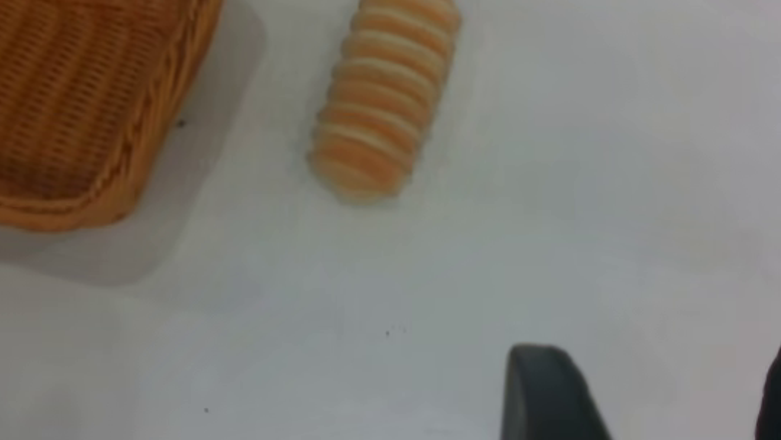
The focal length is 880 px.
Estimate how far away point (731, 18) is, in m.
0.542
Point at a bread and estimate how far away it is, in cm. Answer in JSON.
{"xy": [385, 84], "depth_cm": 49.4}
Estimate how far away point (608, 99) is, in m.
0.526
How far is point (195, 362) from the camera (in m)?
0.479
